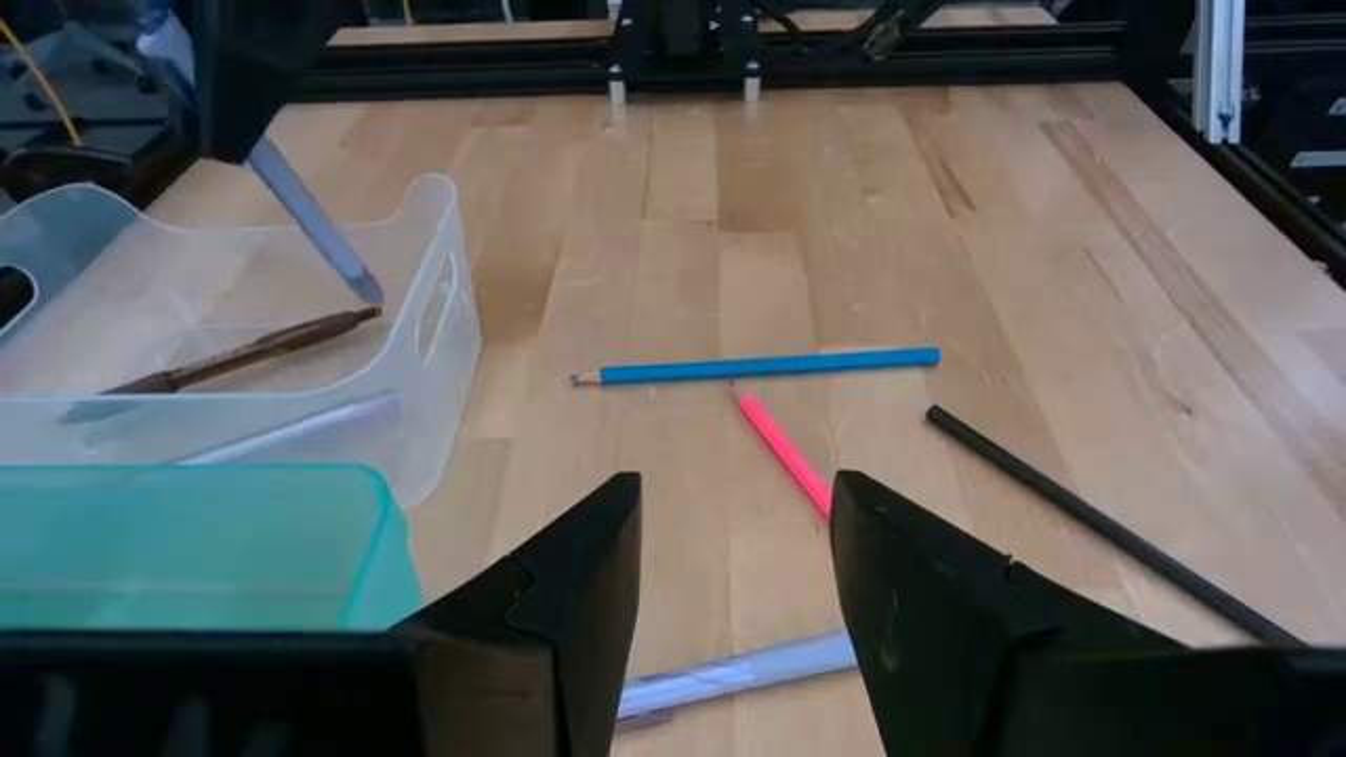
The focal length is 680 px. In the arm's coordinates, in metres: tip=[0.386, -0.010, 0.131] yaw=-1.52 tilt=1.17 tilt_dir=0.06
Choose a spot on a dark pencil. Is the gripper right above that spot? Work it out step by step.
Dark pencil: pixel (997, 455)
Where the gripper would land: below the picture
Gap right in the picture ≈ 0.116 m
Gap up in the picture ≈ 0.117 m
Picture right, in the arm's axes = (cos(yaw), sin(yaw)) = (cos(-1.52), sin(-1.52)) = (0.051, -0.999)
Picture up, in the arm's axes = (-sin(yaw), cos(yaw)) = (0.999, 0.051)
Move = gap right * picture right + gap up * picture up = 0.116 * (0.051, -0.999) + 0.117 * (0.999, 0.051) = (0.123, -0.110) m
New position = tip + move = (0.386, -0.010) + (0.123, -0.110) = (0.509, -0.120) m
Length of the move = sqrt(0.123^2 + (-0.110)^2) = 0.165 m
Lined up (within 0.02 m)? 0.165 >= 0.02, so no
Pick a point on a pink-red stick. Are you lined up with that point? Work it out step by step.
Pink-red stick: pixel (814, 486)
Where the gripper would land: below the picture
Gap right in the picture ≈ 0.039 m
Gap up in the picture ≈ 0.104 m
Picture right, in the arm's axes = (cos(yaw), sin(yaw)) = (cos(-1.52), sin(-1.52)) = (0.051, -0.999)
Picture up, in the arm's axes = (-sin(yaw), cos(yaw)) = (0.999, 0.051)
Move = gap right * picture right + gap up * picture up = 0.039 * (0.051, -0.999) + 0.104 * (0.999, 0.051) = (0.106, -0.034) m
New position = tip + move = (0.386, -0.010) + (0.106, -0.034) = (0.492, -0.044) m
Length of the move = sqrt(0.106^2 + (-0.034)^2) = 0.111 m
Lined up (within 0.02 m)? 0.111 >= 0.02, so no
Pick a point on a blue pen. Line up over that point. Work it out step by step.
Blue pen: pixel (913, 356)
Where the gripper would land: below the picture
Gap right in the picture ≈ 0.096 m
Gap up in the picture ≈ 0.177 m
Picture right, in the arm's axes = (cos(yaw), sin(yaw)) = (cos(-1.52), sin(-1.52)) = (0.051, -0.999)
Picture up, in the arm's axes = (-sin(yaw), cos(yaw)) = (0.999, 0.051)
Move = gap right * picture right + gap up * picture up = 0.096 * (0.051, -0.999) + 0.177 * (0.999, 0.051) = (0.182, -0.087) m
New position = tip + move = (0.386, -0.010) + (0.182, -0.087) = (0.568, -0.097) m
Length of the move = sqrt(0.182^2 + (-0.087)^2) = 0.202 m
Lined up before moving (within 0.02 m)? 0.202 >= 0.02, so no
